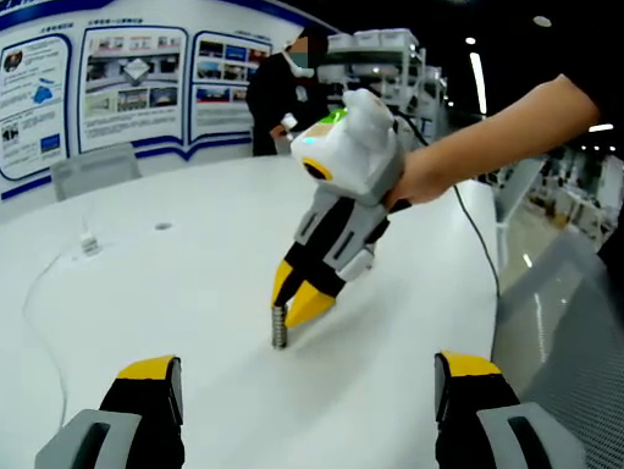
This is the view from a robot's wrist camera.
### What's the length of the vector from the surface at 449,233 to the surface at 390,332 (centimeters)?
39.4cm

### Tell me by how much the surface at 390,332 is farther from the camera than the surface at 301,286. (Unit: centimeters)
5.8cm

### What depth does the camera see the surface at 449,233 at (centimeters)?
56.7cm

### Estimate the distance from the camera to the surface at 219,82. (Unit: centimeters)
208.4cm

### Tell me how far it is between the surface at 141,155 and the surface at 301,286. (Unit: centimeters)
222.9cm

